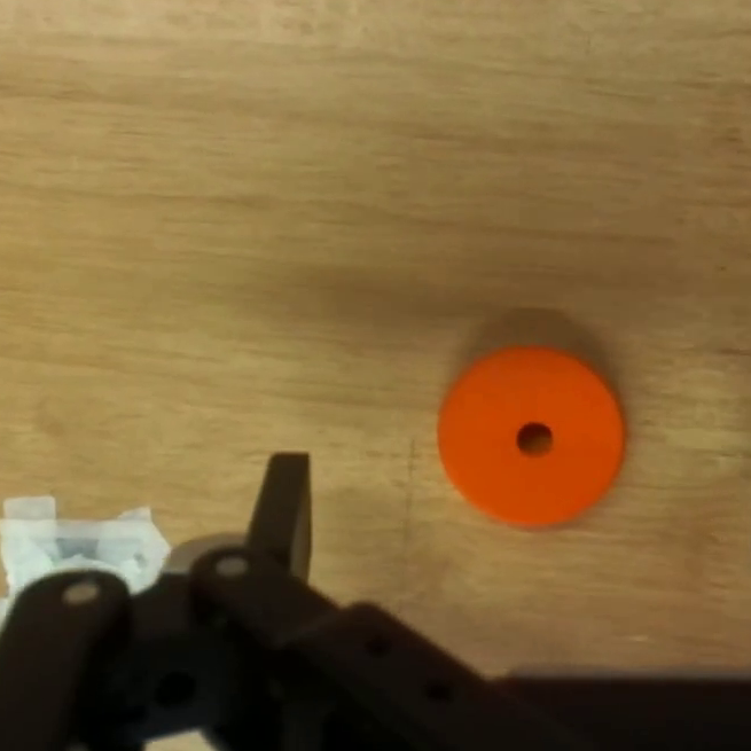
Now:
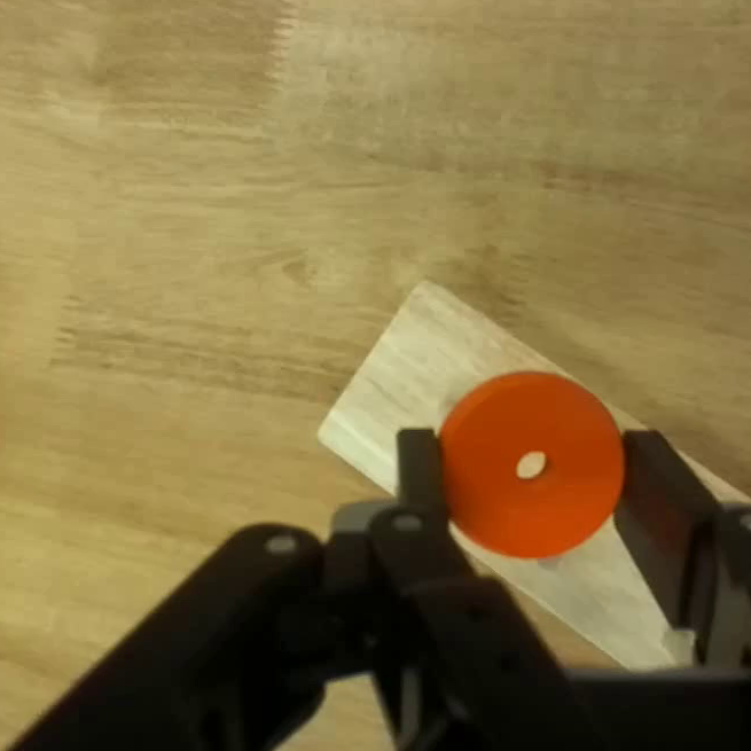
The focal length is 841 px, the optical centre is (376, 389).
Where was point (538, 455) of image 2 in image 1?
moved
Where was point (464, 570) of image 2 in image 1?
on the gripper
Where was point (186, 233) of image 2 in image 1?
out of view
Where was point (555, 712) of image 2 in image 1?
on the gripper
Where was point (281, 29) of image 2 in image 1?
out of view
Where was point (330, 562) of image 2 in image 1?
on the gripper
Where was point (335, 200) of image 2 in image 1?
out of view
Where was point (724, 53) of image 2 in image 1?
out of view
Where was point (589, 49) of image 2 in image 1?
out of view
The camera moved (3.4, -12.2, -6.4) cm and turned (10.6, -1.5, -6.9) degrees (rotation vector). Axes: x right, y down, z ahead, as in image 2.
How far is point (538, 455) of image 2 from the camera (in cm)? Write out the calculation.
Match in image 1: it moved, so can't triangulate
Depth: about 16.6 cm
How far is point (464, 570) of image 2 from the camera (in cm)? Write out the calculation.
Match in image 1: it moves with the camera, so can't triangulate
Depth: about 11.4 cm
